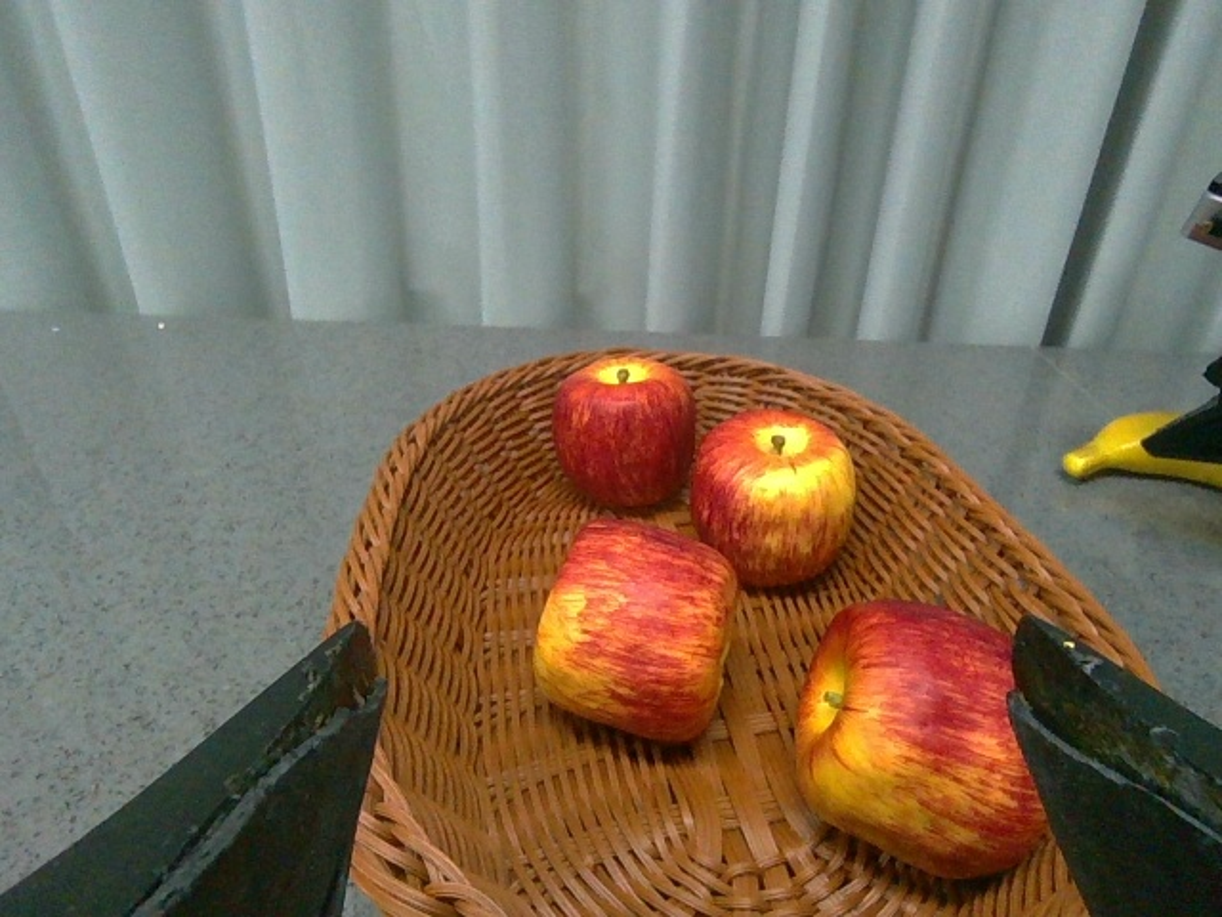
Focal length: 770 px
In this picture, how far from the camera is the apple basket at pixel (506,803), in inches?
9.3 inches
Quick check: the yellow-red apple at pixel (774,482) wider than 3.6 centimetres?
yes
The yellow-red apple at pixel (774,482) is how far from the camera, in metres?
0.298 metres
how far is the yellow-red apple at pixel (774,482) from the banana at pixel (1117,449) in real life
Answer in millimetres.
273 millimetres
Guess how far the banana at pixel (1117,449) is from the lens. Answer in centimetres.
44.1 centimetres
